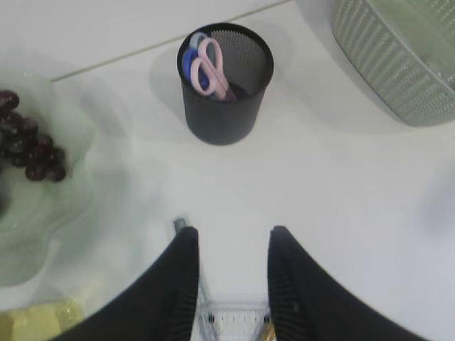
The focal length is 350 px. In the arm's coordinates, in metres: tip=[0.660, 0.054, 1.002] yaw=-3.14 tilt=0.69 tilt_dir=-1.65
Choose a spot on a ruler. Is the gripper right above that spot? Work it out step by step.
Ruler: at (238, 316)
Going straight down, the gripper lands at: (213, 265)
Error right in the picture: about 0.024 m
Error up in the picture: about -0.045 m
Picture right, in the arm's axes = (cos(yaw), sin(yaw)) = (cos(-3.14), sin(-3.14)) = (-1.000, -0.002)
Picture up, in the arm's axes = (-sin(yaw), cos(yaw)) = (0.002, -1.000)
Move = error right * picture right + error up * picture up = 0.024 * (-1.000, -0.002) + (-0.045) * (0.002, -1.000) = (-0.024, 0.045) m
Target = tip + move = (0.660, 0.054) + (-0.024, 0.045) = (0.636, 0.099) m
Length of the move = sqrt((-0.024)^2 + 0.045^2) = 0.051 m
Lined up (within 0.02 m)? 0.051 >= 0.02, so no
